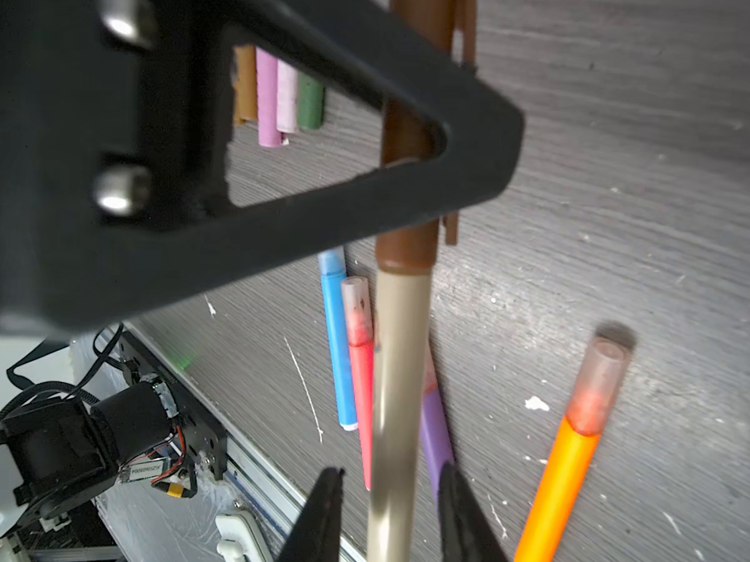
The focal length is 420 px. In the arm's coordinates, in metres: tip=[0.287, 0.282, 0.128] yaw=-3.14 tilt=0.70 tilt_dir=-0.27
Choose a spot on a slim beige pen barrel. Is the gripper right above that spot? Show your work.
Slim beige pen barrel: pixel (398, 389)
Where the gripper would land: (393, 484)
Offset right in the image ≈ -0.001 m
Offset up in the image ≈ 0.022 m
Image right, in the arm's axes = (cos(yaw), sin(yaw)) = (cos(-3.14), sin(-3.14)) = (-1.000, -0.002)
Image up, in the arm's axes = (-sin(yaw), cos(yaw)) = (0.002, -1.000)
Move = offset right · image right + offset up · image up = -0.001 · (-1.000, -0.002) + 0.022 · (0.002, -1.000) = (0.001, -0.022) m
Goal = tip + move = (0.287, 0.282) + (0.001, -0.022) = (0.288, 0.260) m
Length of the move = √(0.001² + (-0.022)²) = 0.022 m
Lined up (within 0.02 m)? 0.022 ≥ 0.02, so no
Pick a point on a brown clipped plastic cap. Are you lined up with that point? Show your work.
Brown clipped plastic cap: pixel (426, 0)
Where the gripper would land: (393, 484)
Offset right in the image ≈ 0.000 m
Offset up in the image ≈ 0.093 m
Image right, in the arm's axes = (cos(yaw), sin(yaw)) = (cos(-3.14), sin(-3.14)) = (-1.000, -0.002)
Image up, in the arm's axes = (-sin(yaw), cos(yaw)) = (0.002, -1.000)
Move = offset right · image right + offset up · image up = 0.000 · (-1.000, -0.002) + 0.093 · (0.002, -1.000) = (0.000, -0.093) m
Goal = tip + move = (0.287, 0.282) + (0.000, -0.093) = (0.287, 0.189) m
Length of the move = √(0.000² + (-0.093)²) = 0.093 m
Lined up (within 0.02 m)? 0.093 ≥ 0.02, so no
